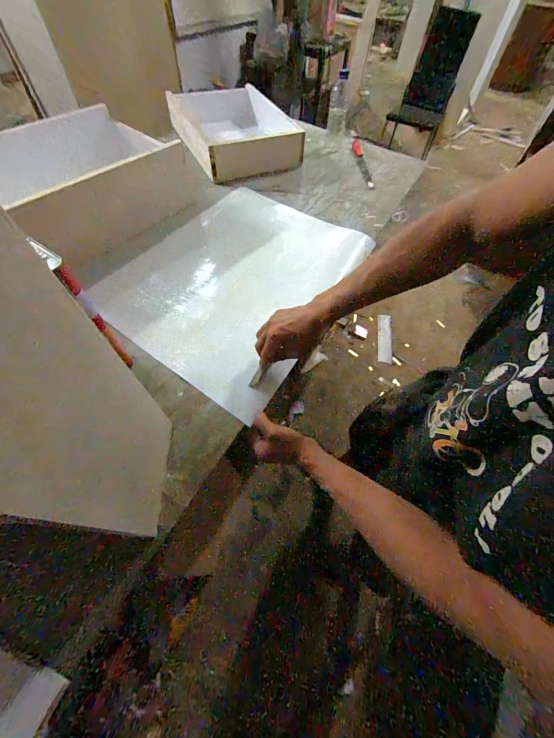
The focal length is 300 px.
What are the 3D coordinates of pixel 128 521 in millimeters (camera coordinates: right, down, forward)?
(-200, 204, 426)

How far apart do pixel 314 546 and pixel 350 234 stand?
2.459 ft

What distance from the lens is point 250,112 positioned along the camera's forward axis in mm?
1122

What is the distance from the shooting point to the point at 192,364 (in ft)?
1.947

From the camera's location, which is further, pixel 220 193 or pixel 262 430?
pixel 220 193

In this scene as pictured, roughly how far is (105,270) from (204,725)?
2.722 ft

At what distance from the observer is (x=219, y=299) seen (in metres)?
0.692

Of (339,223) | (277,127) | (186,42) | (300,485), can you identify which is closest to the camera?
(300,485)

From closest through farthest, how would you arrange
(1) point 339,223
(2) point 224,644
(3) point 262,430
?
(2) point 224,644 < (3) point 262,430 < (1) point 339,223

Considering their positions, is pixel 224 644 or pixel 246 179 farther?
pixel 246 179

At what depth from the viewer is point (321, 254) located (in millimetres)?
774

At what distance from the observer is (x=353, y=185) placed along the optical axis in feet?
3.141

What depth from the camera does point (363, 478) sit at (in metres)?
0.437

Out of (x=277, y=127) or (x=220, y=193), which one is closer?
(x=220, y=193)

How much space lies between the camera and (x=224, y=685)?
0.853 feet

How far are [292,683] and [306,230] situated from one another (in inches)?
33.54

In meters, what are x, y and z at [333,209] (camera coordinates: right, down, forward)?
(0.174, -0.495, 0.888)

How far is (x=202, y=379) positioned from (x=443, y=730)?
500 millimetres

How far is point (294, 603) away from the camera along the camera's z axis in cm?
32.6

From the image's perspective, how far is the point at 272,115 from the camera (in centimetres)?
109.9

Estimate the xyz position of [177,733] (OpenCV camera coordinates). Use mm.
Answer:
(-72, 264, 235)

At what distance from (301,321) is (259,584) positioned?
1.161 ft

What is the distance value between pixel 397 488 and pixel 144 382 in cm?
44.2
